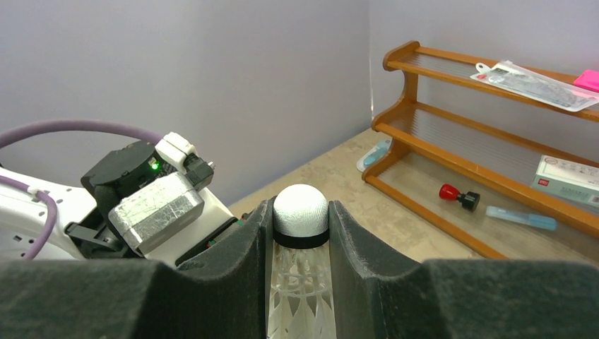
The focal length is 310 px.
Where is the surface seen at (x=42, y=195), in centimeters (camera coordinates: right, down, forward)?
(-26.7, 2.1, 30.8)

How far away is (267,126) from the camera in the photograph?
818 millimetres

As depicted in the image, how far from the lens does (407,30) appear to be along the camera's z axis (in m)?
0.734

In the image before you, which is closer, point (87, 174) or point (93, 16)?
point (87, 174)

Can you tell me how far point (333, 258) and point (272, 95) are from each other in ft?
2.336

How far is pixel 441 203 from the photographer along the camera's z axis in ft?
2.283

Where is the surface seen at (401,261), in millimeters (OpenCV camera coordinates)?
(24, 21, 75)

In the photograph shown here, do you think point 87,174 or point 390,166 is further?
point 390,166

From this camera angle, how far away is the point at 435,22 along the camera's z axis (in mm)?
660

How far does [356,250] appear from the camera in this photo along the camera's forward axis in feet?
0.280

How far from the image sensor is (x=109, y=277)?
3.3 cm

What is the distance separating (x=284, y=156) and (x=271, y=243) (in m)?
0.781

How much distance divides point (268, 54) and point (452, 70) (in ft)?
1.331

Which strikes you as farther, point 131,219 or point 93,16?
point 93,16

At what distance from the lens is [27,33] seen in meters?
0.491

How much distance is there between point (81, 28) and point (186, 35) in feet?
0.572

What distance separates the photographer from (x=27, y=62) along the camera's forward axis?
1.661ft

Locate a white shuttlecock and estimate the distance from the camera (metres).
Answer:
(299,297), 0.146 metres
